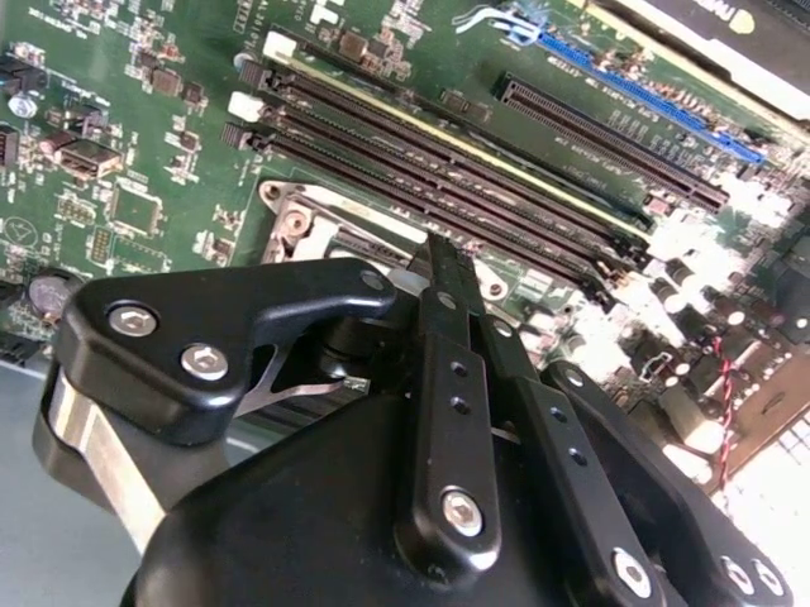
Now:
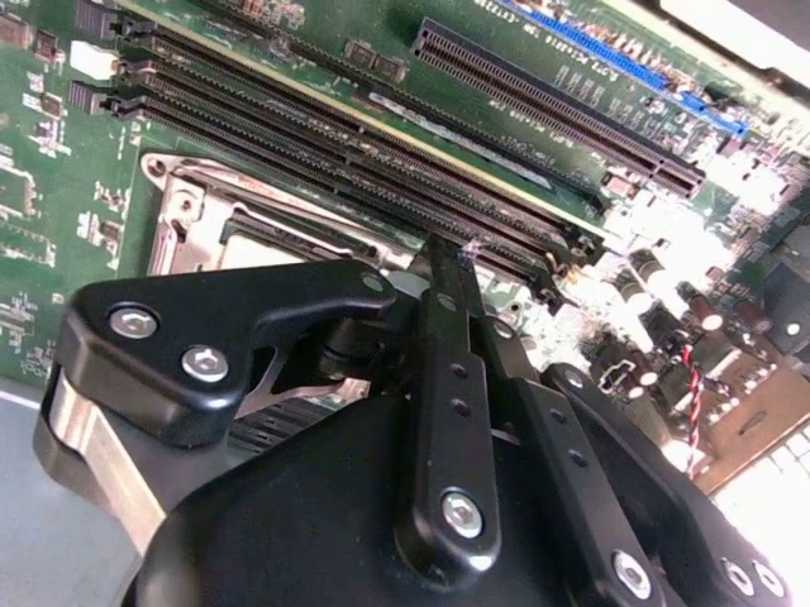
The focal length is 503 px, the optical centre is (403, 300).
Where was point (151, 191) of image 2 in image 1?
[264, 213]
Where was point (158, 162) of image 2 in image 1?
[273, 188]
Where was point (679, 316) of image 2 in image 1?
[705, 315]
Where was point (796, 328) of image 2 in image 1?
[804, 322]
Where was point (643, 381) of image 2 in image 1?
[678, 371]
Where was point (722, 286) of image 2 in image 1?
[741, 288]
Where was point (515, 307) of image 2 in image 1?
[568, 310]
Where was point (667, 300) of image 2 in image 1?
[694, 301]
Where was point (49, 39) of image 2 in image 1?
[197, 89]
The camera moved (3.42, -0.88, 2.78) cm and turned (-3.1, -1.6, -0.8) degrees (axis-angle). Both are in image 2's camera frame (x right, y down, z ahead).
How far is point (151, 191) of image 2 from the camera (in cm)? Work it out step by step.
Same point in image 1: (264, 213)
Lens distortion: small
With the camera's turn undone = (264, 213) rotated by (3.1, 1.6, 0.8) degrees = (279, 184)
Parallax in x = 279 − 151 = 128 px
Pixels from centre = 279 − 403 = -124 px
Depth = (focal length × move right − pixels from centre × move ahead) ÷ parallax = (503 × 3.42 − (-124) × 2.78) ÷ 128 = (1720.26 − (-344.72)) ÷ 128 = 2064.98 ÷ 128 = 16.1 cm
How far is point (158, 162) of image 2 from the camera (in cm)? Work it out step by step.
Same point in image 1: (273, 188)
Lens distortion: small
With the camera's turn undone = (273, 188) rotated by (3.1, 1.6, 0.8) degrees = (288, 158)
Parallax in x = 288 − 158 = 130 px
Pixels from centre = 288 − 403 = -115 px
Depth = (focal length × move right − pixels from centre × move ahead) ÷ parallax = (503 × 3.42 − (-115) × 2.78) ÷ 130 = (1720.26 − (-319.7)) ÷ 130 = 2039.96 ÷ 130 = 15.7 cm
